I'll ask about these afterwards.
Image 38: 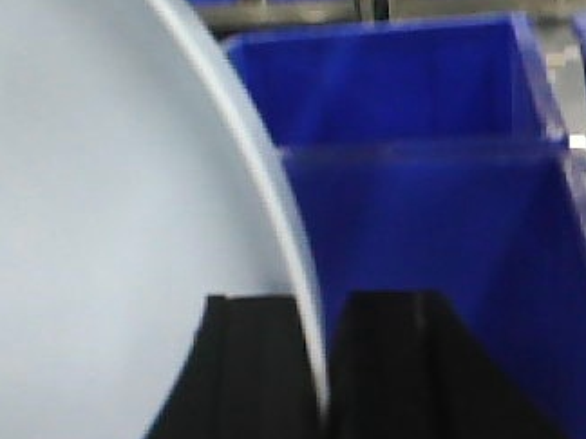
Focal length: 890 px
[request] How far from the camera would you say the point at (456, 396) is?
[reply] 0.096 meters
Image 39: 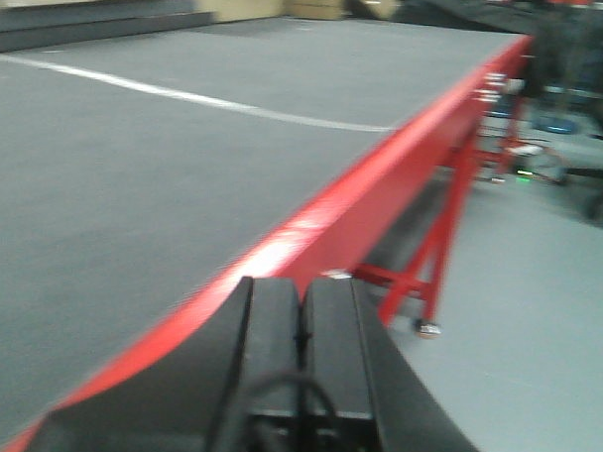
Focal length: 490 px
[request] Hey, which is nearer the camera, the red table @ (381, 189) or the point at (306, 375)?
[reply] the point at (306, 375)
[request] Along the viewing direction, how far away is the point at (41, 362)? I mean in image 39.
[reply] 0.268 meters
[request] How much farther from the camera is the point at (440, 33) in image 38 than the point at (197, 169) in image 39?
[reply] 0.556 meters
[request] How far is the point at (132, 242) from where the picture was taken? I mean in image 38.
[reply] 0.153 meters
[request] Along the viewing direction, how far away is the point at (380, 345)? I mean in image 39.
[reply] 0.096 meters
